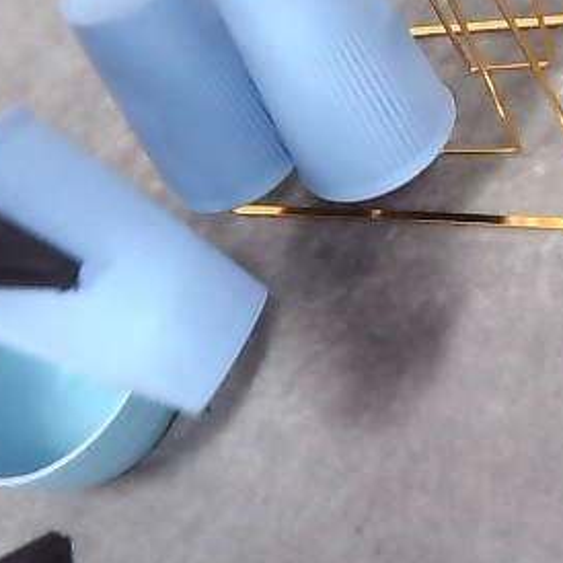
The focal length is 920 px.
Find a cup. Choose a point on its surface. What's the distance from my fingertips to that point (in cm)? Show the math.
Where the fingertips would meet: at (420, 560), depth ≈ 12.3 cm
Cup: at (362, 109), depth ≈ 39.4 cm
Forward = object depth − fingertip depth = 39.4 − 12.3 = 27.1 cm
Right of the fingertips ≈ -2.2 cm
Down from the fingertips ≈ -12.7 cm
Distance = √(forward² + right² + down²) = √(27.1² + (-2.2)² + (-12.7)²) = 30.0 cm
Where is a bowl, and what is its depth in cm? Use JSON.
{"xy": [33, 424], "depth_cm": 47.7}
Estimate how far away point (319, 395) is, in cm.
43.8
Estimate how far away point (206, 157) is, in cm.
43.4
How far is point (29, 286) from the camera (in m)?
0.288
